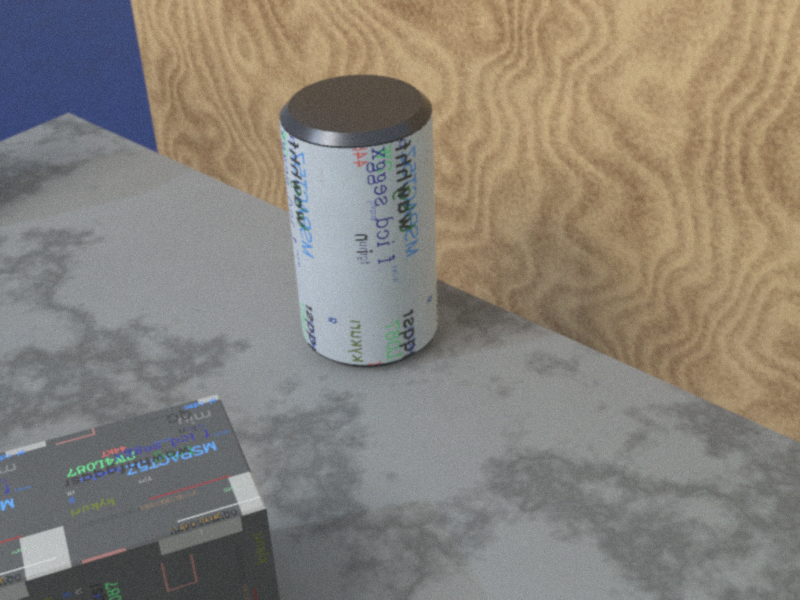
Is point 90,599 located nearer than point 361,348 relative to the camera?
Yes

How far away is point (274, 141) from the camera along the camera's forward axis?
0.766 meters

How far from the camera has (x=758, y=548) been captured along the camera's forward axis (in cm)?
44.1

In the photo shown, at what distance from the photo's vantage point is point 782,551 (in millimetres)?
439

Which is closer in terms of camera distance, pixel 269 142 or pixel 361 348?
pixel 361 348

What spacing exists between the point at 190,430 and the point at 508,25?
293mm

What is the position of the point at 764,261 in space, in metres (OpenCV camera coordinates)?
(0.173, -0.018, 0.548)

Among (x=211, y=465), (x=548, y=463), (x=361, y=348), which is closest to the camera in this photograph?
(x=211, y=465)

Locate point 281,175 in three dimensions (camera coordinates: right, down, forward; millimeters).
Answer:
(-80, -84, 778)

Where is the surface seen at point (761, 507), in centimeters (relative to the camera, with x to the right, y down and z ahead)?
(14.3, 8.2, 45.8)

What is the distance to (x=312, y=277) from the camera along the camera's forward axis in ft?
1.701

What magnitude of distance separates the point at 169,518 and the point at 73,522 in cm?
3.0

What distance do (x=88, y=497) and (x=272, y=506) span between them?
110mm

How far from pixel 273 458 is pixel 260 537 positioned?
120mm

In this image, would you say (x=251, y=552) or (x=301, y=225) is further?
(x=301, y=225)

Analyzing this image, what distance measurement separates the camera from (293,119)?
1.590ft

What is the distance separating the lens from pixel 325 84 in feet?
1.678

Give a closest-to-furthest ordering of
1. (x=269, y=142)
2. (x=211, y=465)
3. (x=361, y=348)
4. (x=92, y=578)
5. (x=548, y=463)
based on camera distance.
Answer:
(x=92, y=578)
(x=211, y=465)
(x=548, y=463)
(x=361, y=348)
(x=269, y=142)

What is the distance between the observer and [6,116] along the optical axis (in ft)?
9.184

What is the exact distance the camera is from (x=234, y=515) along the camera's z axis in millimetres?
364

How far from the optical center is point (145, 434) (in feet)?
1.304

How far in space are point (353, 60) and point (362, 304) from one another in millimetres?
216

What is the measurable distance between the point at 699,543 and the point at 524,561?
6.8 cm
